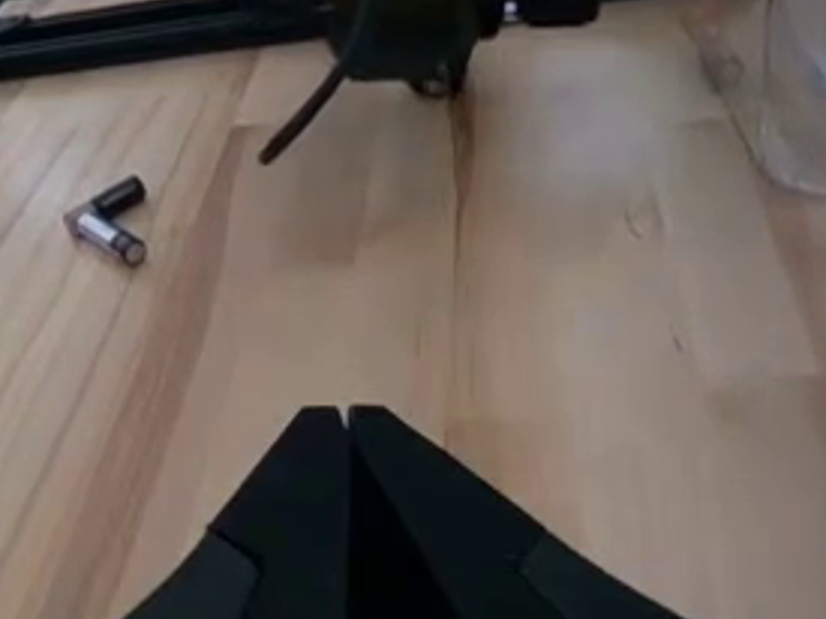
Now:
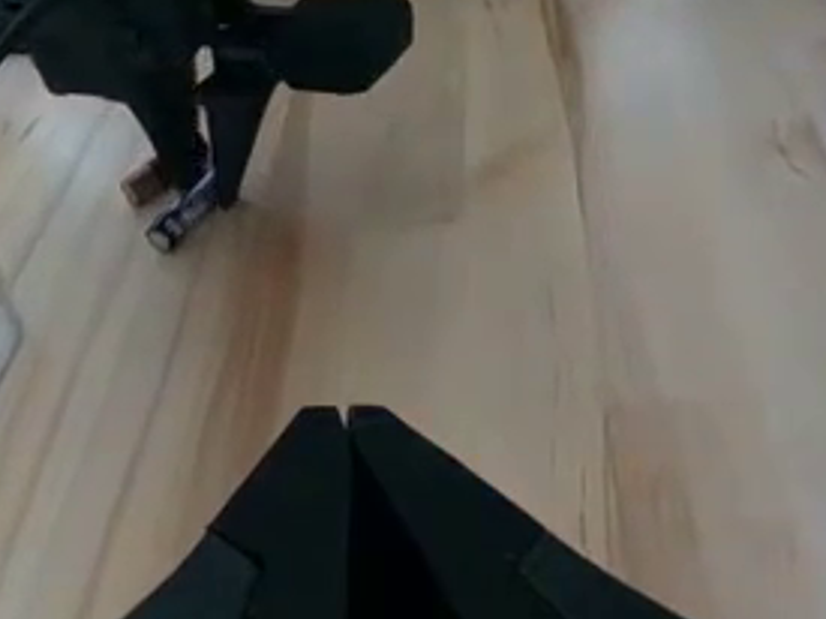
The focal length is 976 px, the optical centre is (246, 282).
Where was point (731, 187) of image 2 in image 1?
[579, 245]
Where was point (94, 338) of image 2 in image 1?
[27, 350]
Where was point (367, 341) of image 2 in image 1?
[260, 361]
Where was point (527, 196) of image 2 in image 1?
[411, 245]
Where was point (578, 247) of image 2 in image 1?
[446, 290]
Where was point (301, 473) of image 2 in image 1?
on the gripper
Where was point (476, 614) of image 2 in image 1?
on the gripper
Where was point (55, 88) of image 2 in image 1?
moved
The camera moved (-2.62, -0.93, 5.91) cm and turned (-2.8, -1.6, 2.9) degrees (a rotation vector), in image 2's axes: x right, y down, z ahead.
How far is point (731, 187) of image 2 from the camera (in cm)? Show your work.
Same point in image 1: (579, 245)
Lens distortion: small
Without the rotation = (579, 245) rotated by (2.8, 1.6, -2.9) degrees = (607, 179)
Shift in x = 607 − 731 = -124 px
Pixels from centre = 607 − 246 = 361 px
Depth = (focal length × move right − pixels from centre × move ahead) / shift = (976 × (-2.62) − 361 × 5.91) / (-124) = (-2557.12 − 2133.51) / (-124) = -4690.63 / (-124) = 37.8 cm
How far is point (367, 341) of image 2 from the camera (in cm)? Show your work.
Same point in image 1: (260, 361)
Lens distortion: small
Without the rotation = (260, 361) rotated by (2.8, 1.6, -2.9) degrees = (290, 312)
Shift in x = 290 − 367 = -77 px
Pixels from centre = 290 − 246 = 44 px
Depth = (focal length × move right − pixels from centre × move ahead) / shift = (976 × (-2.62) − 44 × 5.91) / (-77) = (-2557.12 − 260.04) / (-77) = -2817.16 / (-77) = 36.6 cm
